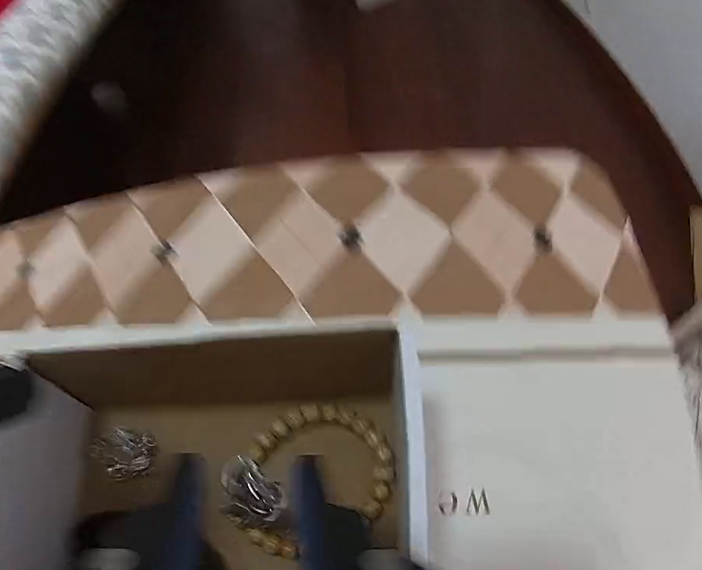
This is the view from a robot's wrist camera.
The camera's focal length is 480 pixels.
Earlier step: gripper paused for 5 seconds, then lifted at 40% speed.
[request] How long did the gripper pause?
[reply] The gripper paused for 5 seconds.
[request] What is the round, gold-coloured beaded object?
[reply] It looks like a beaded bracelet.
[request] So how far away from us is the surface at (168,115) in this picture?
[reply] About 111.2 cm.
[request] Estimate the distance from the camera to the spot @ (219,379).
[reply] About 20.9 cm.
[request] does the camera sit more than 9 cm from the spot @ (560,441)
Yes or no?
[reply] Yes.
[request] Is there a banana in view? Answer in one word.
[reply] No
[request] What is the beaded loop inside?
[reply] An open box.
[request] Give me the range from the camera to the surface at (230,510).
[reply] About 20.5 cm.
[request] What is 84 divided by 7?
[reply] 84 divided by 7 is 12.
